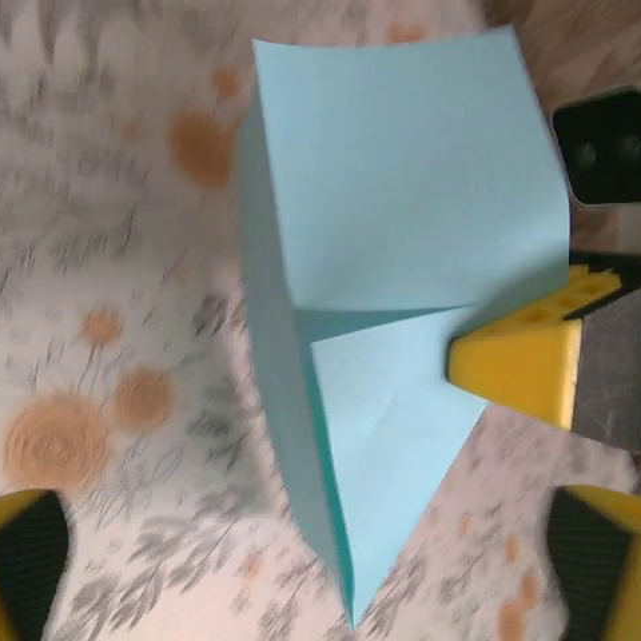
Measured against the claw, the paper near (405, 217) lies right.
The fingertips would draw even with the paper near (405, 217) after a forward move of 10 centimeters.
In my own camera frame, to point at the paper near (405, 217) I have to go up.
